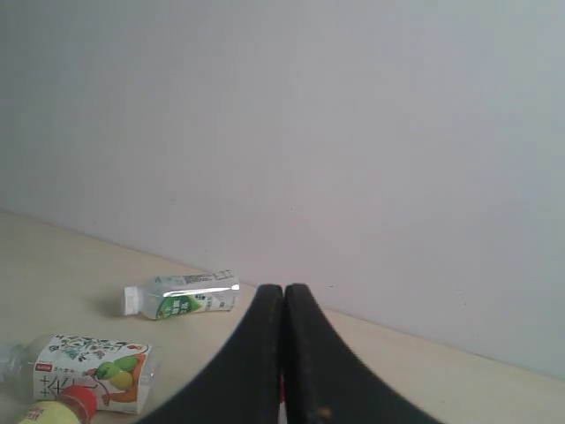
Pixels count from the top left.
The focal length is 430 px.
the depth at the small bottle @ (184, 296)? No need to be exact. Answer in a sentence. -> In this image, the depth of the small bottle @ (184, 296) is roughly 26 inches.
need distance point (384, 282) to the small bottle @ (184, 296)
No need to be exact. Answer in a sentence. -> Point (384, 282) and the small bottle @ (184, 296) sit about 13 inches from each other.
Tell me the distance between the camera and point (384, 282). No need to be exact. Answer in a sentence. -> From the look of it, point (384, 282) is 28 inches from the camera.
What distance separates point (76, 39) from point (398, 374)? No need to be exact. Answer in a sentence. -> Taking depth into account, point (76, 39) and point (398, 374) are 31 inches apart.
what is distance of point (546, 356) to the camera
No need to be exact. Answer in a sentence. -> The camera is separated from point (546, 356) by 26 inches.
Work out which of point (179, 86) and point (398, 374) is closer to the camera. Answer in a sentence. -> In the depth comparison of point (179, 86) and point (398, 374), the closer one is point (398, 374).
I'd like to know the distance between point (33, 290) and point (179, 86). No need to be exact. Answer in a sentence. -> From point (33, 290) to point (179, 86) it is 16 inches.
